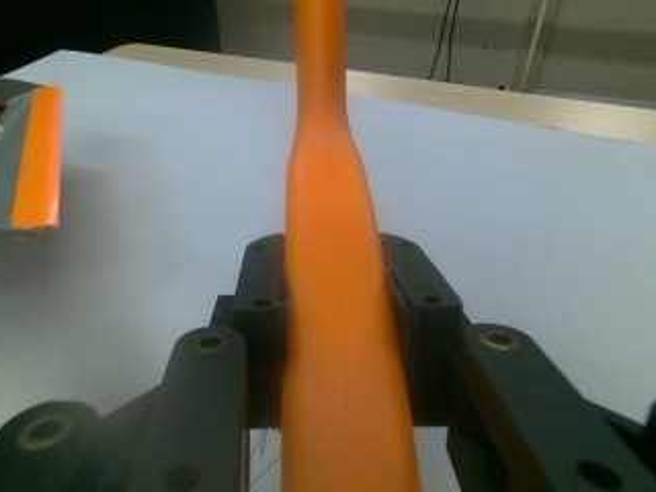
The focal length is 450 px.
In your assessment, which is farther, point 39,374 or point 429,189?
point 429,189

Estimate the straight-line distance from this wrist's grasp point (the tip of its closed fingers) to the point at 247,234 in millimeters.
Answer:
145

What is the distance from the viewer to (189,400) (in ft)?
0.191

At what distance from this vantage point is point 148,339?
0.647 ft

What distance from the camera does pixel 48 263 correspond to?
237 mm

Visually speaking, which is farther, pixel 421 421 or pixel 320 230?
pixel 320 230

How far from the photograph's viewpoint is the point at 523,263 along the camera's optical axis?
0.229 m

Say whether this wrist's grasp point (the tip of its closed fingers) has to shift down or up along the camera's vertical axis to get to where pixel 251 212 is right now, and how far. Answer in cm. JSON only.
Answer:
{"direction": "up", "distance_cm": 2.7}

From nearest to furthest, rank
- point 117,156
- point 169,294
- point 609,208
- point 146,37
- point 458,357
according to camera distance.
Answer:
point 458,357, point 169,294, point 609,208, point 117,156, point 146,37

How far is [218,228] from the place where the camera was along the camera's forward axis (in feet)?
0.837

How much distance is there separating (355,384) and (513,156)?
26.6cm

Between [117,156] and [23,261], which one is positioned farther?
[117,156]

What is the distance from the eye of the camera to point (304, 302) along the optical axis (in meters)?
0.089

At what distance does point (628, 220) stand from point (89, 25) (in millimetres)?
1070

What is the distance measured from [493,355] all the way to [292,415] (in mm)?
33

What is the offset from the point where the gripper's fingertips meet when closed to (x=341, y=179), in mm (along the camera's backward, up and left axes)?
(-20, 26, -5)

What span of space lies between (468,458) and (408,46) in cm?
142.8

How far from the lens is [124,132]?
1.154ft

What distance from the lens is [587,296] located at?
0.212 meters

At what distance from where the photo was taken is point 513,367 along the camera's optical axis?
0.067 m

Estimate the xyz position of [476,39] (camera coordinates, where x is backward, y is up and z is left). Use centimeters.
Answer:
(-128.0, 57.8, -41.3)

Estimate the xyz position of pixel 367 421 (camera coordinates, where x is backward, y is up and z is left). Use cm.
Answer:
(-7.1, -2.8, -0.6)

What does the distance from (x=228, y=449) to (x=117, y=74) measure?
0.494m

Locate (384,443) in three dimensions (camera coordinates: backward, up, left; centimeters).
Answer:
(-6.9, -3.0, -0.8)

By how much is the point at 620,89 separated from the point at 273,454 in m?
1.413

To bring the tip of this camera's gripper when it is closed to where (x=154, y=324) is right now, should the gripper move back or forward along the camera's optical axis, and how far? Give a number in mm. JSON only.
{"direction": "forward", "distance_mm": 90}

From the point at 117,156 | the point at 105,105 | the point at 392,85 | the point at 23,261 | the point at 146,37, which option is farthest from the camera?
the point at 146,37
